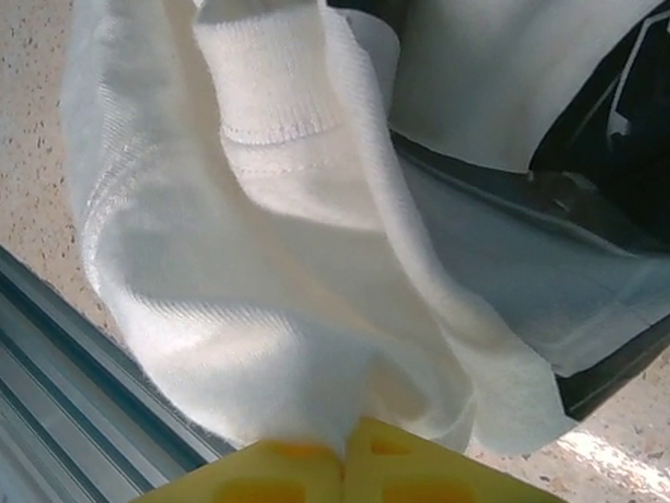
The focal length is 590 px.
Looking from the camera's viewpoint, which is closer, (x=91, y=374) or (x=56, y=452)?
(x=91, y=374)

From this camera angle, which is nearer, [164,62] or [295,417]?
[295,417]

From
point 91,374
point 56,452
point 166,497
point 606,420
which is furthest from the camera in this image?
point 56,452

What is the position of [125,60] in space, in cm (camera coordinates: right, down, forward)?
(-3.7, -3.3, 10.2)

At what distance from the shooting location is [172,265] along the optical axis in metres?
0.09

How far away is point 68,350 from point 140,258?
9.41 inches

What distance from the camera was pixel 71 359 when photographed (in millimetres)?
299

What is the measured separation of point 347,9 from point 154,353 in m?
0.06

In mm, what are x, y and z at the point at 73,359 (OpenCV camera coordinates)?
(-132, 54, 298)

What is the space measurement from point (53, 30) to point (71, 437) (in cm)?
20.5

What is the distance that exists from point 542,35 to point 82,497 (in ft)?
1.00

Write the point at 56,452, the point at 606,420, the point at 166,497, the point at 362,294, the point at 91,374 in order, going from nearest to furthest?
the point at 166,497 → the point at 362,294 → the point at 606,420 → the point at 91,374 → the point at 56,452

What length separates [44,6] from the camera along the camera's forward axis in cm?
29.0

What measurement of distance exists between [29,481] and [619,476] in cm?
31.6

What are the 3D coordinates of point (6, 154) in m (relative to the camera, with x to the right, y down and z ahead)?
(-0.183, -0.054, 0.324)

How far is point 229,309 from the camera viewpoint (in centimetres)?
8.6

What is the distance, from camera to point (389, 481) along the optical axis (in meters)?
0.07

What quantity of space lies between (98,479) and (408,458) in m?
0.26

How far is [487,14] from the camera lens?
0.10 metres

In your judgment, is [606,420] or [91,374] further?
[91,374]

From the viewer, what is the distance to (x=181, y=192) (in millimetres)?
94

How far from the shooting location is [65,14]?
278 millimetres

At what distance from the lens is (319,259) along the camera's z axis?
0.09m
